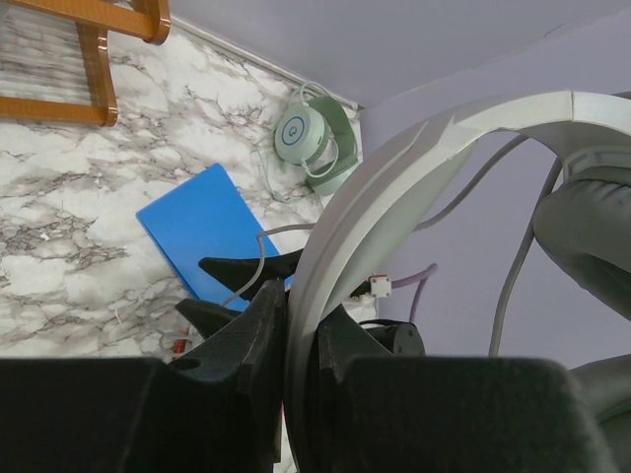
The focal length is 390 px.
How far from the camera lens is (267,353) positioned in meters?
0.079

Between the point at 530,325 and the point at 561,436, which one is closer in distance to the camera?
the point at 561,436

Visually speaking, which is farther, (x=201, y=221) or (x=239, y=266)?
(x=201, y=221)

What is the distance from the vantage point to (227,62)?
63.2 cm

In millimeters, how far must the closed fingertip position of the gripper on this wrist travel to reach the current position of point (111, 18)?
332

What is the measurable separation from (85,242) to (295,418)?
1.424ft

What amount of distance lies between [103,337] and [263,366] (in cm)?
45.6

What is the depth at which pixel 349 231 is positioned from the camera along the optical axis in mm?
97

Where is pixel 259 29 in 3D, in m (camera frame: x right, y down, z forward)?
(-0.095, -0.343, 0.619)

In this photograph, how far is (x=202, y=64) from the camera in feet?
1.952

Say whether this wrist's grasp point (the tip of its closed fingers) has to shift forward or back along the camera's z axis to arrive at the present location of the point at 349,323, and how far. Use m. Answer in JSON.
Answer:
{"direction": "back", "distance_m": 0.051}

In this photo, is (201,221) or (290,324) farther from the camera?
(201,221)

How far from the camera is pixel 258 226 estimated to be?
63.2 centimetres

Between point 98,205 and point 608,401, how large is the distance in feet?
1.635

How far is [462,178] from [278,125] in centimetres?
39.9

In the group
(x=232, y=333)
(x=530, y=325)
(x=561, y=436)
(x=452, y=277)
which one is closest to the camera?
(x=561, y=436)

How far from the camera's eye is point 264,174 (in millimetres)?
670

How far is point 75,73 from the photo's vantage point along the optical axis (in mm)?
452

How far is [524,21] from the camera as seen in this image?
0.648 m

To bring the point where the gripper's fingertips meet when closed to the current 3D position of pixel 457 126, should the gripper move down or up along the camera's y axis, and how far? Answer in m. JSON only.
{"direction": "up", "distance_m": 0.049}

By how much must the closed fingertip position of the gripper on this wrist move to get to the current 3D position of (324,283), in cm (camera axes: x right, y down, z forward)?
(0.8, -0.8, -5.1)

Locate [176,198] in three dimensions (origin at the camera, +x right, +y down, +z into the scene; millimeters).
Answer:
(-197, -59, 535)

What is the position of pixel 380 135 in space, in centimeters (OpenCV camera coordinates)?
(14.9, -25.8, 94.0)

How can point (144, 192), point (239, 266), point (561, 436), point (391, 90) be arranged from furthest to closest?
point (391, 90)
point (144, 192)
point (239, 266)
point (561, 436)

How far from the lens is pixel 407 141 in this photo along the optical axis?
10.4cm

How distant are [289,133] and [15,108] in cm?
38.1
